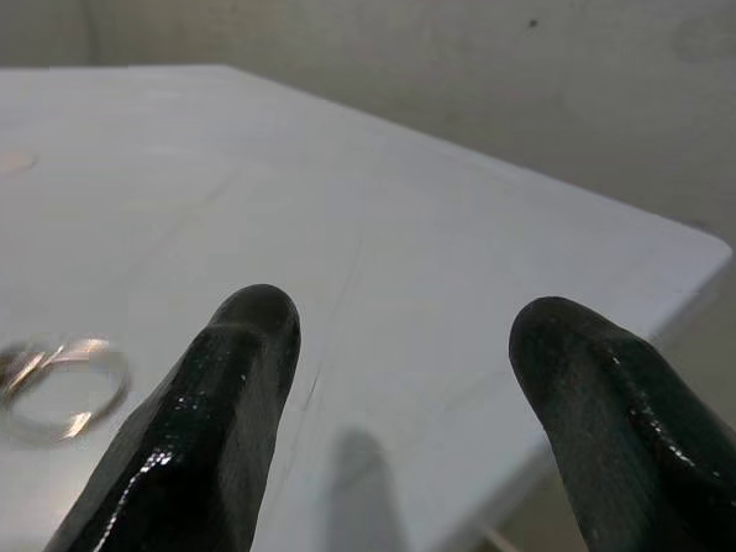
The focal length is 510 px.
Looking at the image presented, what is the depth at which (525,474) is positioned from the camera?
18.8cm

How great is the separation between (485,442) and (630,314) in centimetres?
14.0

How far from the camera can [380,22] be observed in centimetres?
78.5

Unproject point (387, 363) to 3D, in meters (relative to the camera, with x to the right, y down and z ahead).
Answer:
(0.009, 0.039, 0.221)

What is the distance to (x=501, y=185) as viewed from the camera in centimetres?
43.7

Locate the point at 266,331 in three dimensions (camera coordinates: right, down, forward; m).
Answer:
(-0.017, 0.009, 0.083)

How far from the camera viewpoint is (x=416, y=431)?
0.190 m

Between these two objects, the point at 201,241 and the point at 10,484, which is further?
the point at 201,241

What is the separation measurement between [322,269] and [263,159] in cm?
19.1

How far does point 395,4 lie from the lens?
76.4 centimetres

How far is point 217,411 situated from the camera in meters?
0.062

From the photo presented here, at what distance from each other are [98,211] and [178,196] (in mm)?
53

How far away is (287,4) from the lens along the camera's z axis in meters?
0.839

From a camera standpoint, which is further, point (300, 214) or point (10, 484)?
point (300, 214)

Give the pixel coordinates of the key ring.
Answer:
[54,379]

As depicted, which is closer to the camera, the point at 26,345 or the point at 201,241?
the point at 26,345

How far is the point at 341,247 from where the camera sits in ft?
1.014

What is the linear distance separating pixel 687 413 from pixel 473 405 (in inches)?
5.77
